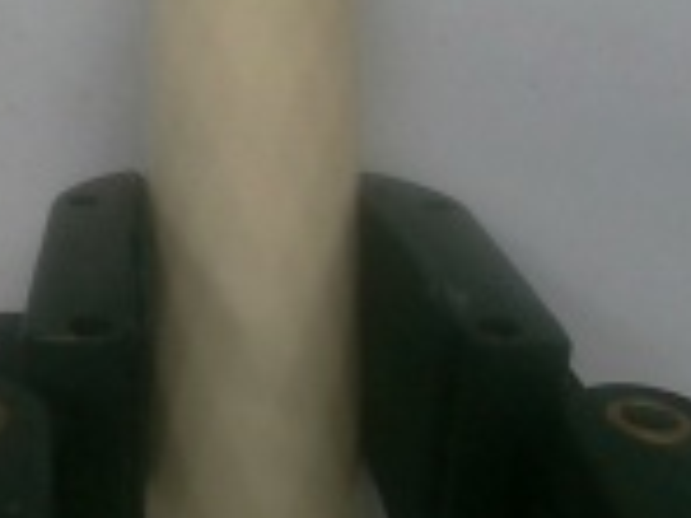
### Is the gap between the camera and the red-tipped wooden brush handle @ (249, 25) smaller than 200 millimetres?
yes

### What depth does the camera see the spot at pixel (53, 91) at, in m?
Maybe 0.114 metres.

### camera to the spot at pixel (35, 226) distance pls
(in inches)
Estimated at 4.3 inches.

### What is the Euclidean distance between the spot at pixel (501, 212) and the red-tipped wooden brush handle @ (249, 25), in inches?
The distance is about 1.7 inches.

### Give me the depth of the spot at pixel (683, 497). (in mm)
Somewhere near 68 millimetres.

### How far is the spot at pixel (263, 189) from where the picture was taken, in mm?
Estimated at 89 millimetres.

